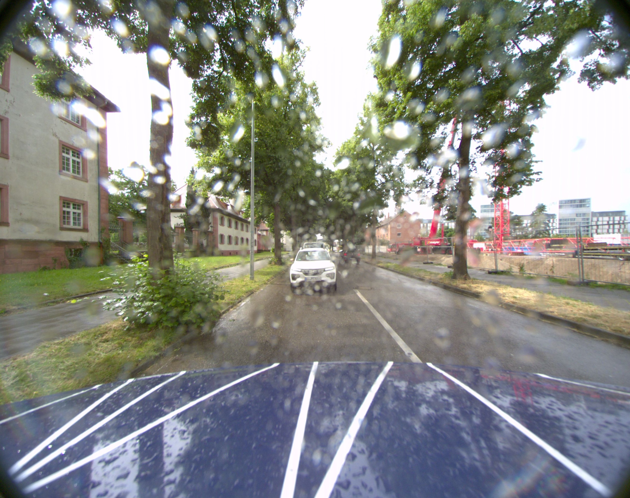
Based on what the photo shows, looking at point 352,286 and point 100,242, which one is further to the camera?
point 100,242

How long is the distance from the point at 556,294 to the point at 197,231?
3098 centimetres

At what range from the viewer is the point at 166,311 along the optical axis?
12.1 feet

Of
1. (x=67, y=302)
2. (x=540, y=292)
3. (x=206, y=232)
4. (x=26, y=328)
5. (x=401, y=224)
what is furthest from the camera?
(x=401, y=224)

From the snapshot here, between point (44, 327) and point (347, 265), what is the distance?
17414mm

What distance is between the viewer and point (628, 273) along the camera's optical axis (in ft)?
74.7

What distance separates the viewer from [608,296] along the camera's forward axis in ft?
20.5

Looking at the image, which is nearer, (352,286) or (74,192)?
(352,286)

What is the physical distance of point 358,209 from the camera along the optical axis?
119 ft

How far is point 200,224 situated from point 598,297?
1318 inches

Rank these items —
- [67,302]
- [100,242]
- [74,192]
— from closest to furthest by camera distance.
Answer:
1. [67,302]
2. [74,192]
3. [100,242]

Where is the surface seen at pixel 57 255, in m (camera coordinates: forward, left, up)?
(12.91, 15.07, -0.23)

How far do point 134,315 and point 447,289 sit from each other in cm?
898

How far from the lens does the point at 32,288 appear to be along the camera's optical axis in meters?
6.85

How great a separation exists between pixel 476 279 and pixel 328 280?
7457 millimetres

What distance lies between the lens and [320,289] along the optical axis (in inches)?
281

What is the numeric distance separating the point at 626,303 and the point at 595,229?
2496mm

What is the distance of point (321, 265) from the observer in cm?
777

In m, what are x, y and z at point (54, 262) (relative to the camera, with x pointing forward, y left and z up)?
(12.75, 15.07, -0.67)

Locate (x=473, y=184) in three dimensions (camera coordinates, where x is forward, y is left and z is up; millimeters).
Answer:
(9192, -6549, 2762)

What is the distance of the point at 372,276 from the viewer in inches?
495

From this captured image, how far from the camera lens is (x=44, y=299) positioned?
5.84m

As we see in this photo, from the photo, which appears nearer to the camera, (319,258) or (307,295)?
(307,295)
